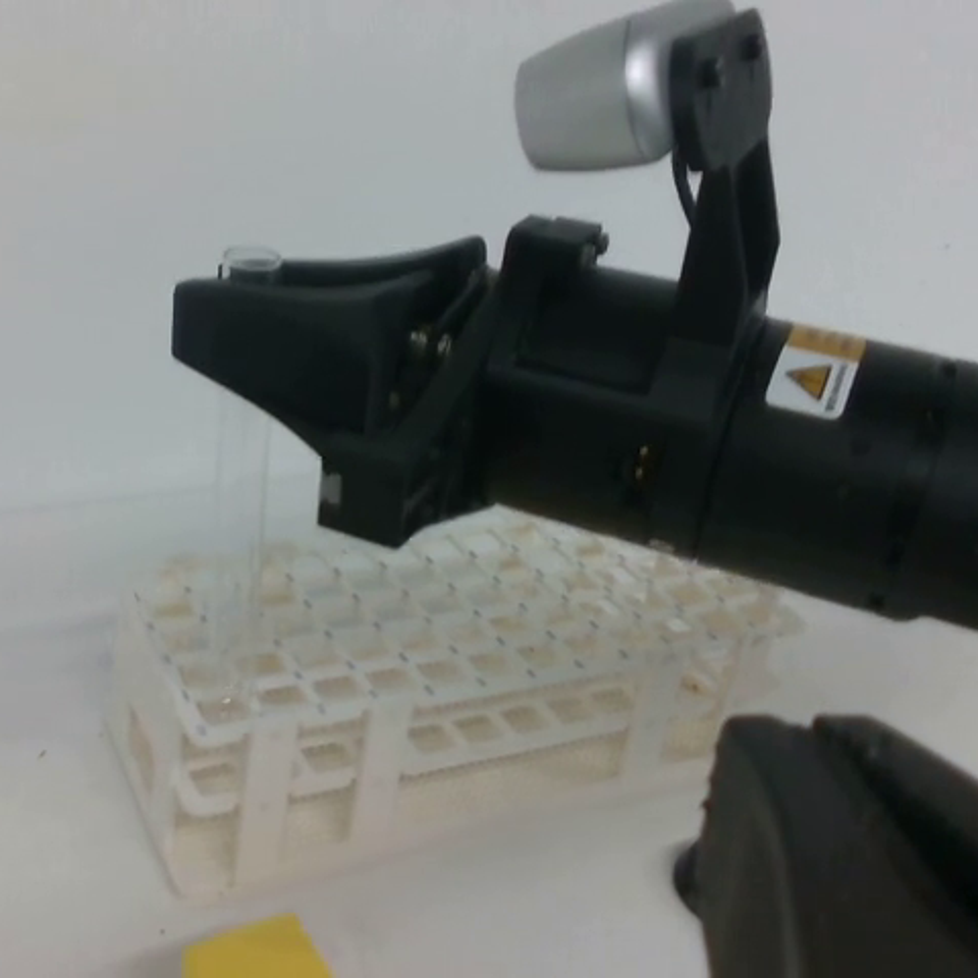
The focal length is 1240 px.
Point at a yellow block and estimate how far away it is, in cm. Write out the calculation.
Location: (274, 948)
Opposite edges: (192, 946), (312, 946)
Apparent size = 312 − 192 = 120 px
Physical size ≈ 3.6 cm
Depth = focal length × physical size / apparent size = 1240 × 3.6 / 120 = 37.2 cm
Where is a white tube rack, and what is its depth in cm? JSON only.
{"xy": [473, 722], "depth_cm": 43.9}
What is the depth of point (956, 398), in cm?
27.1
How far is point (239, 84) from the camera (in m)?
0.563
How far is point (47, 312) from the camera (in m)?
0.578
